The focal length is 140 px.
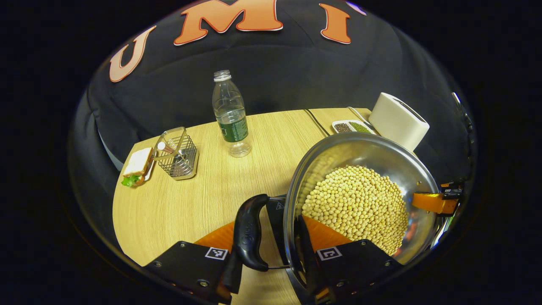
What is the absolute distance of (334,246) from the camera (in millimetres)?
66

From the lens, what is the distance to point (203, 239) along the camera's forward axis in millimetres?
82

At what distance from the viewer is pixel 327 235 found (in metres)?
0.09

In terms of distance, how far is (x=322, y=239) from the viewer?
0.276 ft

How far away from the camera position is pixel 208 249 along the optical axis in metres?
0.07

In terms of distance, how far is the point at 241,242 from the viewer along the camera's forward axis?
8.2 centimetres

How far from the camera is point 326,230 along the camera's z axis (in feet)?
0.32

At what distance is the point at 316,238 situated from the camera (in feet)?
0.29
